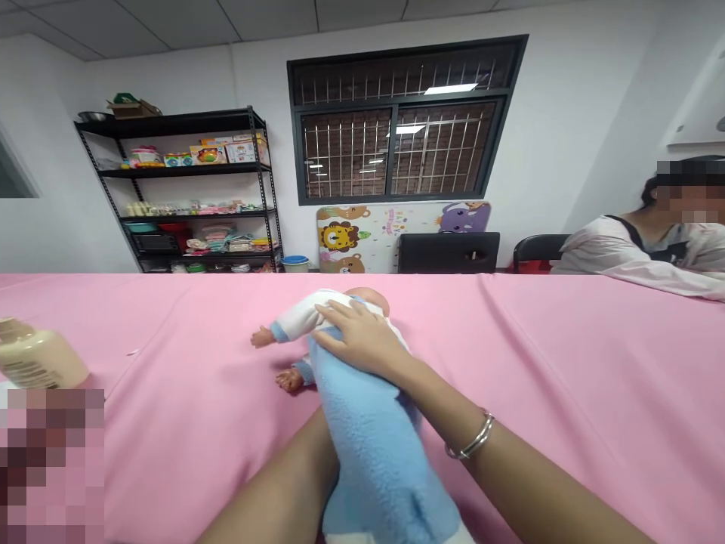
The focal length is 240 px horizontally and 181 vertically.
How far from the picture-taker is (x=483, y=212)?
2654 millimetres

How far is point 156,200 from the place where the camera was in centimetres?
200.8

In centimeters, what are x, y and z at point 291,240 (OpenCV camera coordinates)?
(-71.6, -41.3, 231.1)

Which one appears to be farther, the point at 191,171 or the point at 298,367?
the point at 191,171

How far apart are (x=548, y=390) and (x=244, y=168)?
229.2 cm

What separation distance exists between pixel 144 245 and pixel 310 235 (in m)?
1.763

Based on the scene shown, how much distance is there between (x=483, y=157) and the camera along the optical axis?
7.756ft

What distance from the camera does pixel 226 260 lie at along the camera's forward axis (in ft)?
7.276

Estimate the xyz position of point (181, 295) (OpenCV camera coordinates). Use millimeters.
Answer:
(-548, 95, 638)

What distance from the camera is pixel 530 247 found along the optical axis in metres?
1.544

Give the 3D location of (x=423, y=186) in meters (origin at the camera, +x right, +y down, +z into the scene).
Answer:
(0.606, -1.195, 2.722)

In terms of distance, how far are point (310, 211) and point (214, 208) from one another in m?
0.867

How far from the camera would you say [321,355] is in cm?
27.7

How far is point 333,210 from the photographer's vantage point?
2198 millimetres

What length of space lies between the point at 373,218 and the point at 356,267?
2.118 ft

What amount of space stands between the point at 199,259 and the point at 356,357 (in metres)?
2.717

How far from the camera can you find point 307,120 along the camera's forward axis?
1951 millimetres

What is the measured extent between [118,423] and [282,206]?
2.209m

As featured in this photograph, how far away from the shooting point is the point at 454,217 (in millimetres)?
2581
